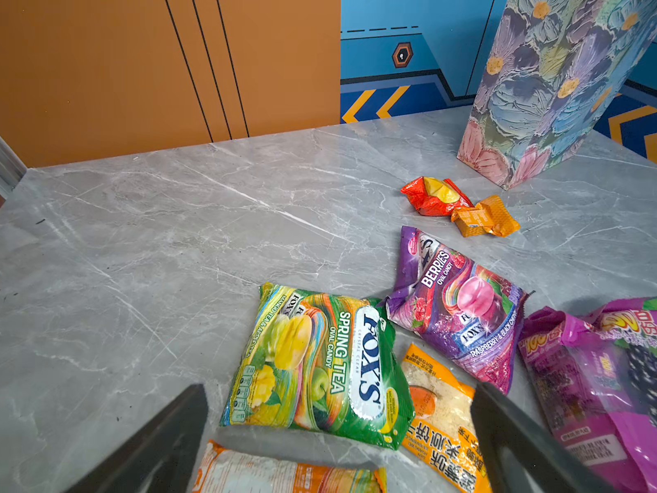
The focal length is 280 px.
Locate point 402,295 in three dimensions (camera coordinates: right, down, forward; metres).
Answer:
(0.079, 0.048, 0.291)

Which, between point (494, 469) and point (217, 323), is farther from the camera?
point (217, 323)

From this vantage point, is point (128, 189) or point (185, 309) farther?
point (128, 189)

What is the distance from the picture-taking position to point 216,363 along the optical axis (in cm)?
28.4

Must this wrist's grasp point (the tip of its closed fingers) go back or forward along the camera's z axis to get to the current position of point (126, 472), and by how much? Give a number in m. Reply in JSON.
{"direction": "back", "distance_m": 0.032}

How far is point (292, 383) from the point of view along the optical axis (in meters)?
0.242

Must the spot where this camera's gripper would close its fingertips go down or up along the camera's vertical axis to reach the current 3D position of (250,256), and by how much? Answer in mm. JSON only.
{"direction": "up", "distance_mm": 37}

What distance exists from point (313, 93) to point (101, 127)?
39.2 cm

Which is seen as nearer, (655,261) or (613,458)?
(613,458)

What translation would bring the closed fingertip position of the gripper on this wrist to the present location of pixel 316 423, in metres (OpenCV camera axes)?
(-0.013, 0.086, 0.135)

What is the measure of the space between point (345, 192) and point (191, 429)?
39.7 cm

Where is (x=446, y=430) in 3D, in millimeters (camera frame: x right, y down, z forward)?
(98, 143, 227)

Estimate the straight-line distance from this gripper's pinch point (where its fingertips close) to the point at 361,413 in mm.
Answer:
157

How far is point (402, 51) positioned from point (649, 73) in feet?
1.674

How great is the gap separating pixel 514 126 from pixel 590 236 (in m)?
0.184

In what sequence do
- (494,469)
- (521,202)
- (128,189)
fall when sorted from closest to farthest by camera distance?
(494,469) < (521,202) < (128,189)

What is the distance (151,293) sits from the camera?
33.9 cm

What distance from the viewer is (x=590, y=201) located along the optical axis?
42.7 cm

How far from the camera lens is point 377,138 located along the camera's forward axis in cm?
56.4

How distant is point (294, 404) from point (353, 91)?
56.4 cm

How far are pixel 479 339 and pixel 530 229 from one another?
0.759 feet

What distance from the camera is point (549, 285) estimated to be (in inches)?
13.03

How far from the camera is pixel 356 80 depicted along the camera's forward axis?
1.875 feet

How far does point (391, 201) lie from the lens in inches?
17.19

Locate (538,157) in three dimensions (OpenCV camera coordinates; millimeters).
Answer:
(343, -135, 432)

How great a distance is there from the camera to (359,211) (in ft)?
1.381

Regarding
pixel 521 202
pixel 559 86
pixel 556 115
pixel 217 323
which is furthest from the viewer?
pixel 521 202
